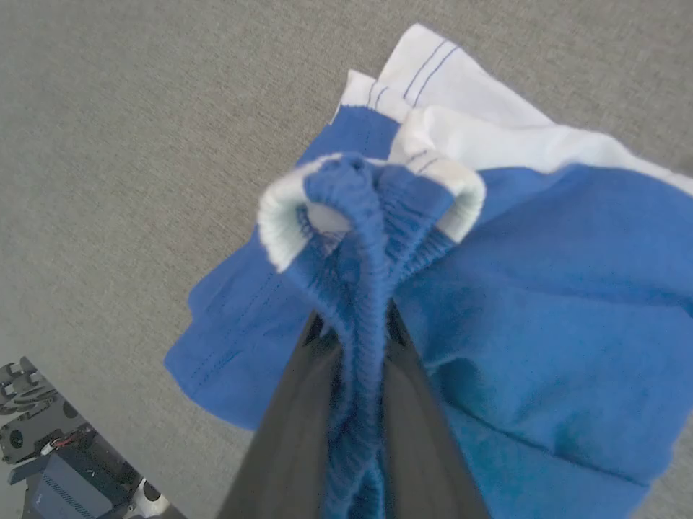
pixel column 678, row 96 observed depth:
132mm
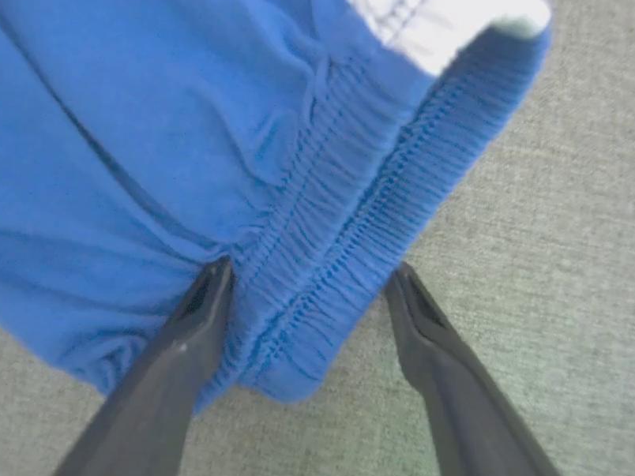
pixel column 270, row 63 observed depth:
93mm
